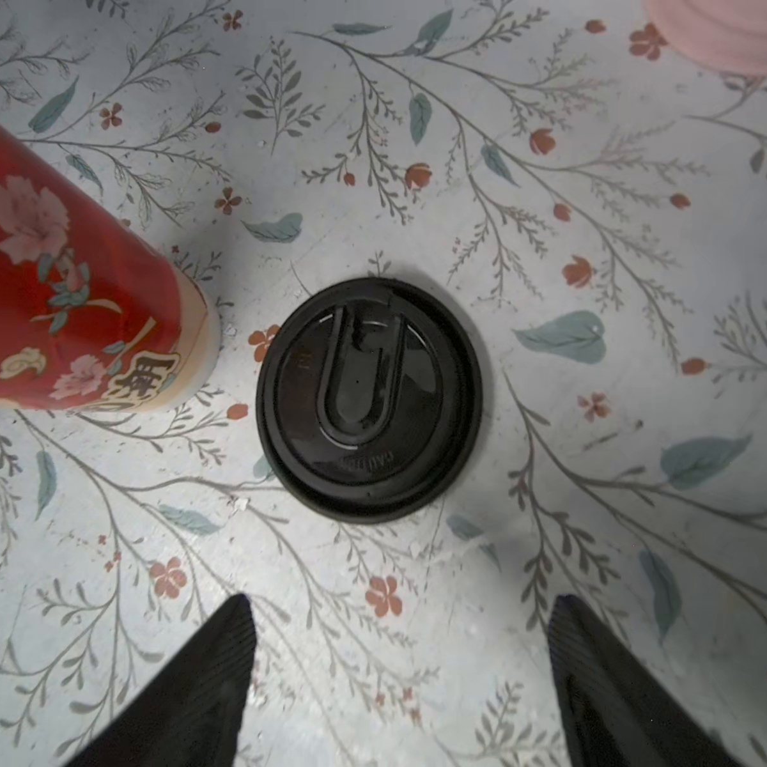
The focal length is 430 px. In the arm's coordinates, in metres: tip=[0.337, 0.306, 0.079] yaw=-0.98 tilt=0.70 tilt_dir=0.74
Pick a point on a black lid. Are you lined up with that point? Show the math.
Black lid: at (369, 399)
Going straight down, the gripper lands at: (433, 565)
Error right in the image ≈ -0.021 m
Error up in the image ≈ 0.055 m
Image right, in the arm's axes = (cos(yaw), sin(yaw)) = (cos(-0.98), sin(-0.98)) = (0.557, -0.830)
Image up, in the arm's axes = (-sin(yaw), cos(yaw)) = (0.830, 0.557)
Move = error right * image right + error up * image up = -0.021 * (0.557, -0.830) + 0.055 * (0.830, 0.557) = (0.034, 0.048) m
Goal = tip + move = (0.337, 0.306) + (0.034, 0.048) = (0.371, 0.354) m
Distance to move = sqrt(0.034^2 + 0.048^2) = 0.059 m
Lined up (within 0.02 m)? 0.059 >= 0.02, so no
